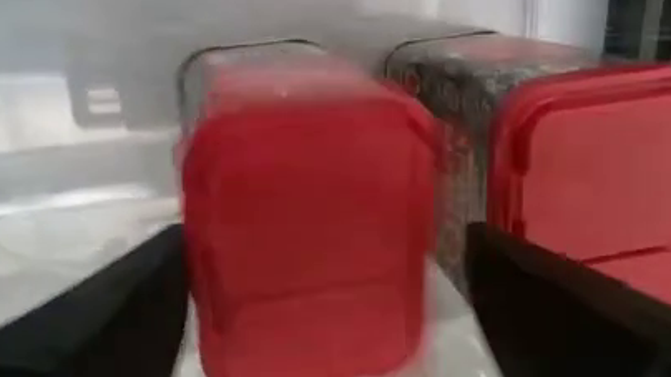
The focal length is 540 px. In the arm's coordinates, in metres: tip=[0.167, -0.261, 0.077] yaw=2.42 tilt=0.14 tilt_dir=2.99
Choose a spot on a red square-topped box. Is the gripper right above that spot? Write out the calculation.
Red square-topped box: pixel (308, 243)
Spot straight below the gripper: (337, 244)
Error right in the picture: about -0.008 m
Error up in the picture: about 0.006 m
Picture right, in the arm's axes = (cos(yaw), sin(yaw)) = (cos(2.42), sin(2.42)) = (-0.751, 0.661)
Picture up, in the arm's axes = (-sin(yaw), cos(yaw)) = (-0.661, -0.751)
Move = error right * picture right + error up * picture up = -0.008 * (-0.751, 0.661) + 0.006 * (-0.661, -0.751) = (0.002, -0.010) m
Goal = tip + move = (0.167, -0.261) + (0.002, -0.010) = (0.169, -0.271) m
Distance to move = sqrt(0.002^2 + (-0.010)^2) = 0.010 m
Lined up (within 0.02 m)? 0.010 < 0.02, so yes
